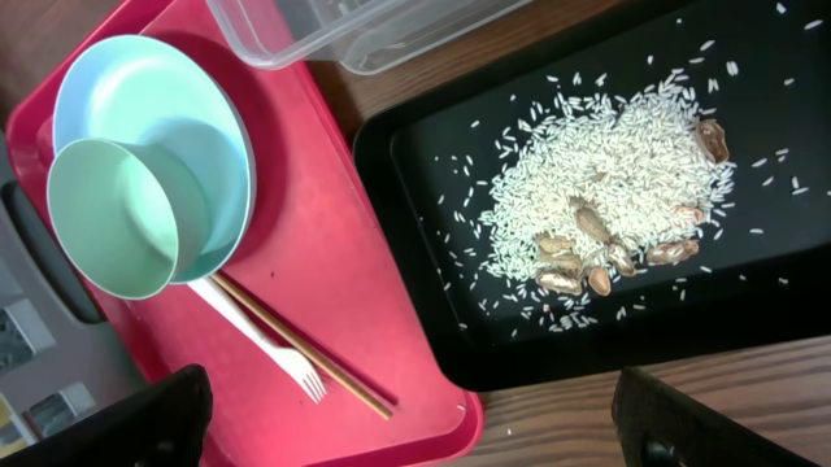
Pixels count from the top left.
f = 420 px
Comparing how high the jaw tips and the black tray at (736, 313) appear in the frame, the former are lower.
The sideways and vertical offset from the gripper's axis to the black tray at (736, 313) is 19.0 cm to the right and 7.4 cm down.
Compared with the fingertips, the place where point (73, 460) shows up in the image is lower.
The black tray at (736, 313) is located 24.4 cm from the end effector's fingertips.
